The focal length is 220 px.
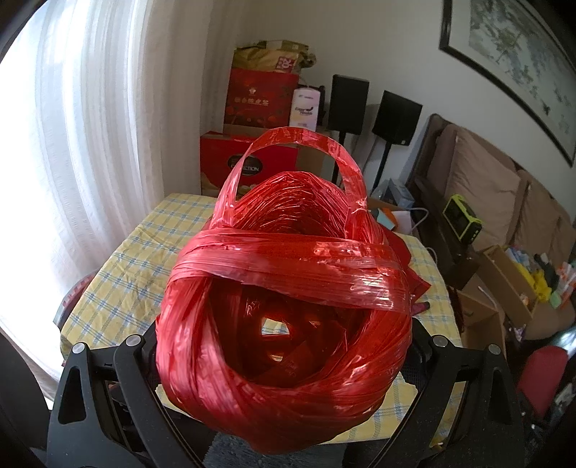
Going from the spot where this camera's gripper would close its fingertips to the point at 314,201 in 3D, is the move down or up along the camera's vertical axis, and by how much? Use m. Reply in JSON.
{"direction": "up", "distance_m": 0.049}

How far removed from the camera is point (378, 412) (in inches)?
6.63

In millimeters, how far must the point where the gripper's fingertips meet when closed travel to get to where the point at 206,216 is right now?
323

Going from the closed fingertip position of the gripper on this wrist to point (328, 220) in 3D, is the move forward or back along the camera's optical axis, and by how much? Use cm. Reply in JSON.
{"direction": "back", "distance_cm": 3.1}

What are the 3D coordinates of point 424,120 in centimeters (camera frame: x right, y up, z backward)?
(71.0, 57.2, -87.8)

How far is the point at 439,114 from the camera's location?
834 mm

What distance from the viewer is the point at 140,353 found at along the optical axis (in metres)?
0.061

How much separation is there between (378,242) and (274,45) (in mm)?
827

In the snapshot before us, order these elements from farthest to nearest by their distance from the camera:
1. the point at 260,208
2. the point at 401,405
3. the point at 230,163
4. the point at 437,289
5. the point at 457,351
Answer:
the point at 230,163 → the point at 437,289 → the point at 401,405 → the point at 260,208 → the point at 457,351

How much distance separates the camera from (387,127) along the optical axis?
82.2cm

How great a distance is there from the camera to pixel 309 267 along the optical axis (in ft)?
0.210

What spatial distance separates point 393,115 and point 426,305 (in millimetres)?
816

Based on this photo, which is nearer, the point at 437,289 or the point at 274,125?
the point at 437,289

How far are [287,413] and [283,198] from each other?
8.6 centimetres

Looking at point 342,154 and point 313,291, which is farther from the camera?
point 342,154

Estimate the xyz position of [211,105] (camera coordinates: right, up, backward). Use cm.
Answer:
(-24.9, 41.6, -62.1)

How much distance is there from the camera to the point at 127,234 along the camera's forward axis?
1.489ft

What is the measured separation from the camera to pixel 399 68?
75.5cm

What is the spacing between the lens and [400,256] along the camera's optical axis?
1.232ft

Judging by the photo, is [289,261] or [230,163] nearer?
[289,261]

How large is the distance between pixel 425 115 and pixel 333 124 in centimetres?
57.3

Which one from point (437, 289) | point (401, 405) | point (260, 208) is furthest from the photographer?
point (437, 289)

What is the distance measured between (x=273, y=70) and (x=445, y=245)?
2.552 feet

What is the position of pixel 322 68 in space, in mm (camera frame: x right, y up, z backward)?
(169, 767, -833)

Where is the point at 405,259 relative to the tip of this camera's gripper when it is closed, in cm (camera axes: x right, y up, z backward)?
(22.2, -1.6, -24.0)

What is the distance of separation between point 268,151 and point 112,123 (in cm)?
45.3

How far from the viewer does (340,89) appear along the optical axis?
666 mm
